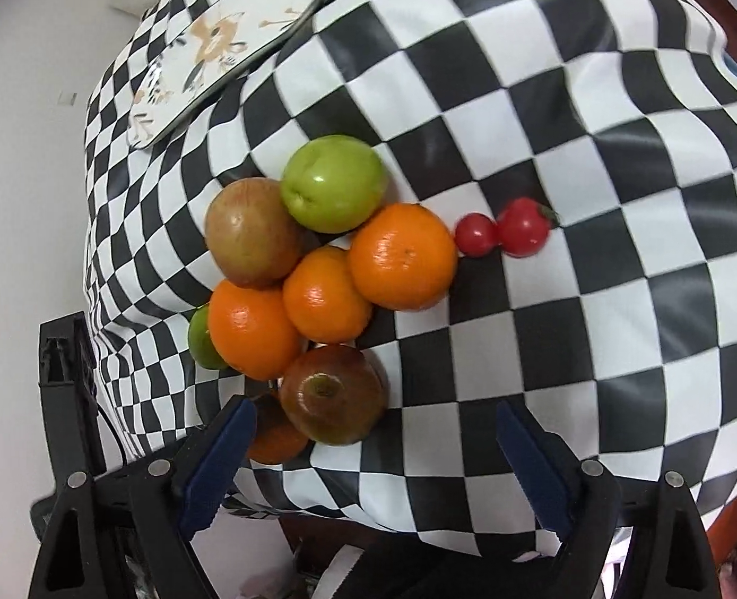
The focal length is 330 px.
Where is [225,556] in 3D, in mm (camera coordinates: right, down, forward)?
(-755, 1324, 1192)

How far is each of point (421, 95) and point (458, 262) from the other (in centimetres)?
10.8

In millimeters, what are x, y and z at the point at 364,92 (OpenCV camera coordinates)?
(-3, -128, 174)

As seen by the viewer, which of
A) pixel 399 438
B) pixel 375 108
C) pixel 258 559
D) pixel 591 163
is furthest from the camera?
pixel 258 559

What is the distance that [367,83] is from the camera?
17.0cm

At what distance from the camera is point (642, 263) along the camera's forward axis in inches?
5.29

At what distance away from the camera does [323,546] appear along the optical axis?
1519mm

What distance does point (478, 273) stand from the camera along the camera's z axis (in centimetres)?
19.7

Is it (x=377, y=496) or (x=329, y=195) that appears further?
(x=377, y=496)

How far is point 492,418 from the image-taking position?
18.4 cm

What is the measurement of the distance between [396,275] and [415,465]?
133mm

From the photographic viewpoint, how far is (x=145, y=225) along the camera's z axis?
11.64 inches

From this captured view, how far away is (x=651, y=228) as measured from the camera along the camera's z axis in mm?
127

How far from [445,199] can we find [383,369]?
12.4 centimetres

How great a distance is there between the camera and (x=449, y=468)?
0.20 metres

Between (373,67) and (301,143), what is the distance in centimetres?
7.1

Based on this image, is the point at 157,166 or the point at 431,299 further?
the point at 157,166

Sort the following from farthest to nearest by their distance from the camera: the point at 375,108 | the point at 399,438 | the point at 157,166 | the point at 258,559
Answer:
the point at 258,559 → the point at 157,166 → the point at 399,438 → the point at 375,108

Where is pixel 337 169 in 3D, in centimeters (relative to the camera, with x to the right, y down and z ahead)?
(-1.7, -7.1, 16.9)

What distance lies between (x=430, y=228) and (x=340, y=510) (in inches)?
9.34

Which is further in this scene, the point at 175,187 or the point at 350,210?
the point at 175,187

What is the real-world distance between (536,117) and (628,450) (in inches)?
7.95

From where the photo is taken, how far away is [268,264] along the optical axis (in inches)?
7.91
